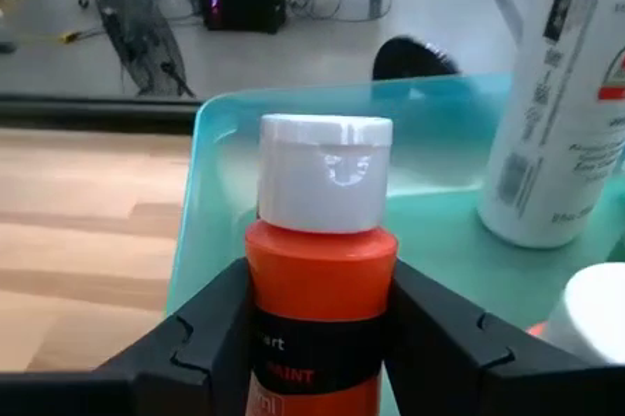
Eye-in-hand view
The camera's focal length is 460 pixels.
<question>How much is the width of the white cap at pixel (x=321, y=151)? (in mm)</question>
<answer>Around 25 mm</answer>
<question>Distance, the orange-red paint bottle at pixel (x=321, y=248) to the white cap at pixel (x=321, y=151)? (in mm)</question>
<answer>Around 18 mm</answer>
